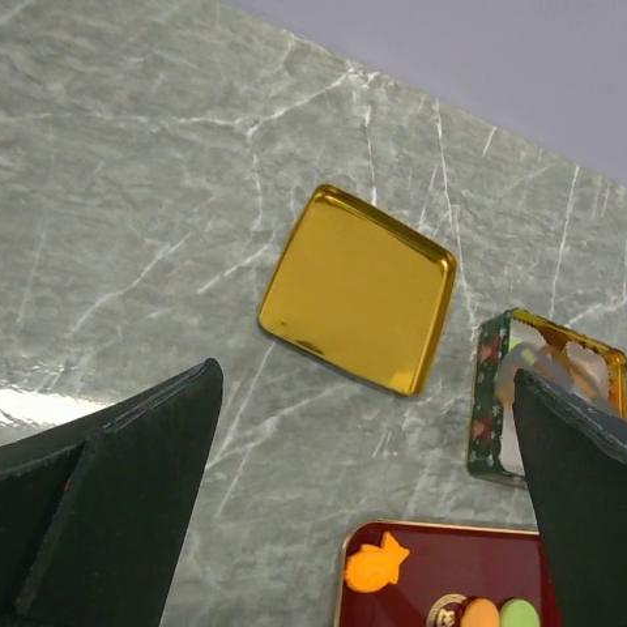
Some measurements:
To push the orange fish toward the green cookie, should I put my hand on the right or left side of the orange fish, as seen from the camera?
left
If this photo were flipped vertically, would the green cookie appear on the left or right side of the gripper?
right
